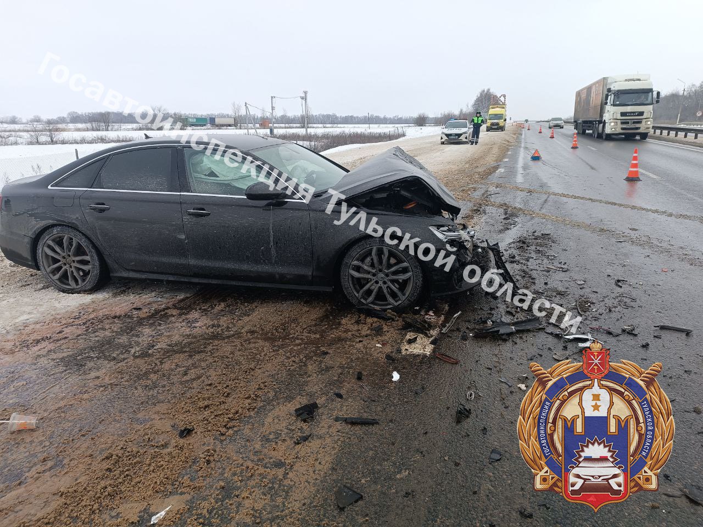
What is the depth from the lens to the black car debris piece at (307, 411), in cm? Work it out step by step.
Edge pixels: (295, 415), (318, 405)
True size across the line of sight ≈ 16.1 cm
Apparent size = sqrt((318 - 295)^2 + (415 - 405)^2) = 25 px
Focal length ≈ 440 px
Distance = focal length * true size / apparent size = 440 * 16.1 / 25 = 283.4 cm
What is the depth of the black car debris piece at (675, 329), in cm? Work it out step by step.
Edge pixels: (654, 325), (690, 333)
True size across the line of sight ≈ 31.2 cm
Apparent size = sqrt((690 - 654)^2 + (333 - 325)^2) = 37 px
Distance = focal length * true size / apparent size = 440 * 31.2 / 37 = 371.0 cm
